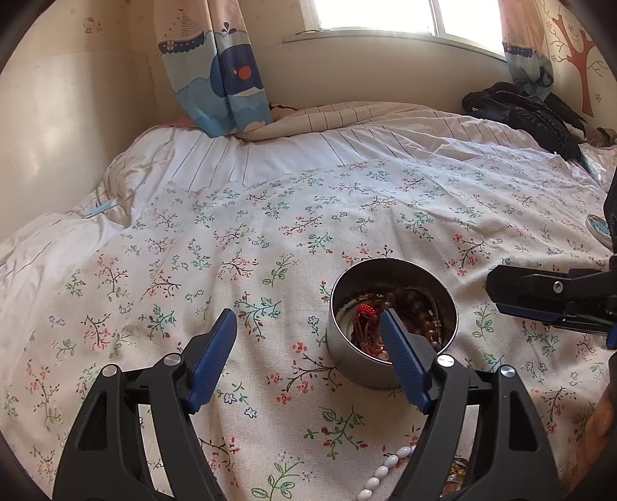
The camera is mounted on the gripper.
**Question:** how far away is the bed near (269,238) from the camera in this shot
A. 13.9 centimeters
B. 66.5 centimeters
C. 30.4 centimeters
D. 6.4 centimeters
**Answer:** C

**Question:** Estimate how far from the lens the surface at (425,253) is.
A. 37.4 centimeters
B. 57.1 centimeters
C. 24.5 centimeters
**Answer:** C

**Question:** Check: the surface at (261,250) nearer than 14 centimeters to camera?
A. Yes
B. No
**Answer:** B

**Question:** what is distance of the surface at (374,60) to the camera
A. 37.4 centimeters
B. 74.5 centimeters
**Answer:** B

